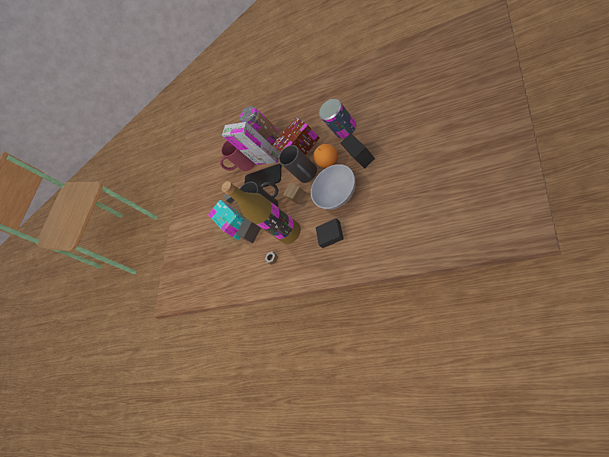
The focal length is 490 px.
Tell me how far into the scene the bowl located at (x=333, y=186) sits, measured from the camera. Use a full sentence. The camera is separated from the bowl located at (x=333, y=186) by 1.45 metres.
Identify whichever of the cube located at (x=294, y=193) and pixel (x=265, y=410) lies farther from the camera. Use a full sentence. Between pixel (x=265, y=410) and the cube located at (x=294, y=193), the one that lies farther from the camera is pixel (x=265, y=410).
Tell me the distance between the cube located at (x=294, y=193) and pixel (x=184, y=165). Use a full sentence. The cube located at (x=294, y=193) and pixel (x=184, y=165) sit about 0.63 metres from each other.
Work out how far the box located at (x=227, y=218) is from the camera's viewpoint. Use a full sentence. The box located at (x=227, y=218) sits 1.54 metres from the camera.
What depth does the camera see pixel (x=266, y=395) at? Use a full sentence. Looking through the camera, pixel (x=266, y=395) is about 2.23 metres away.
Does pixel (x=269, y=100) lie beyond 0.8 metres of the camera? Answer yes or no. yes
